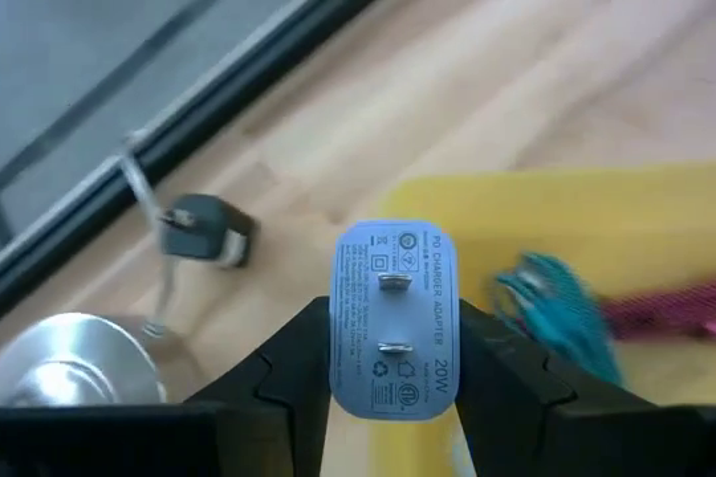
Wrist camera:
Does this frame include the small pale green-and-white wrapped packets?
no
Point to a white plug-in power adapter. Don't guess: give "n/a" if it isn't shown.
(394, 322)
